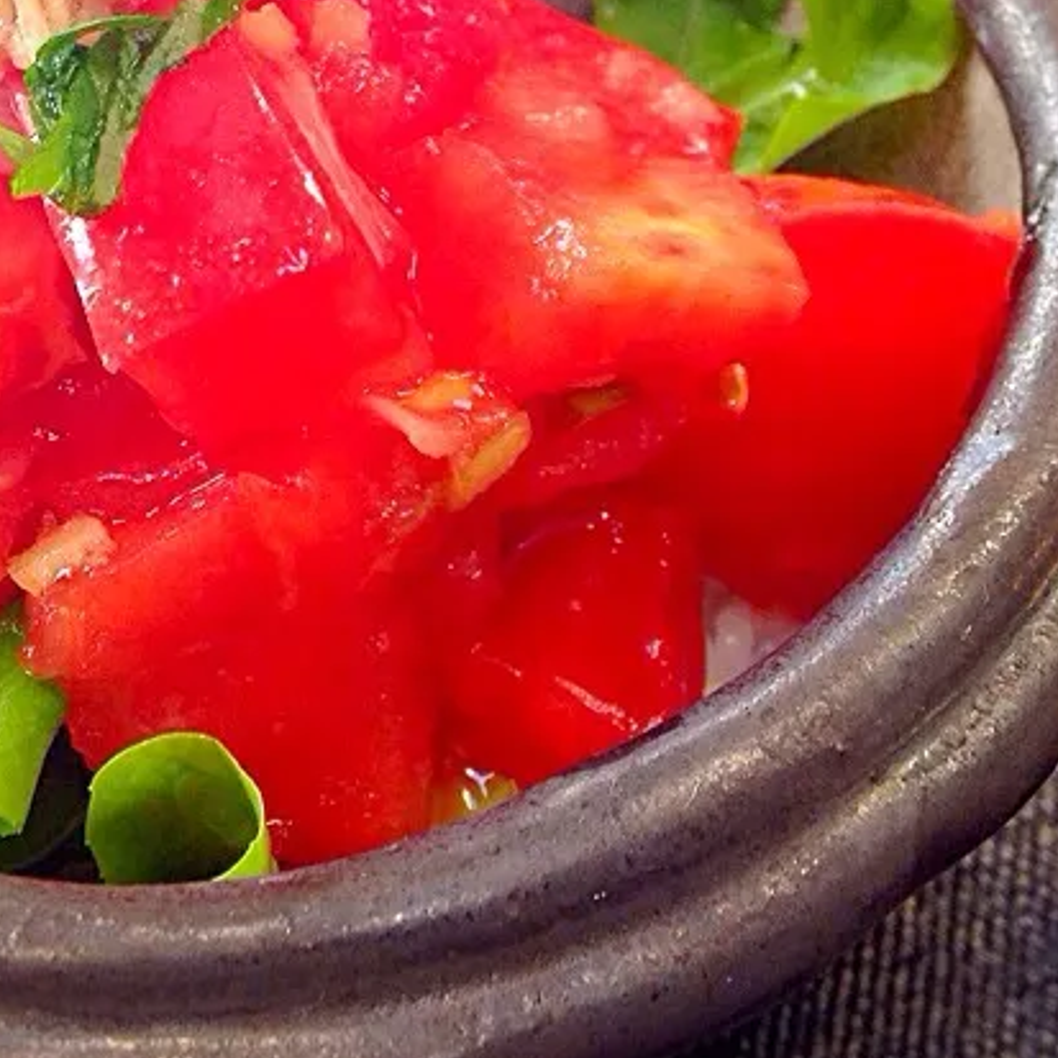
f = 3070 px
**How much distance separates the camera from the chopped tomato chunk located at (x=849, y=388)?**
0.241 m

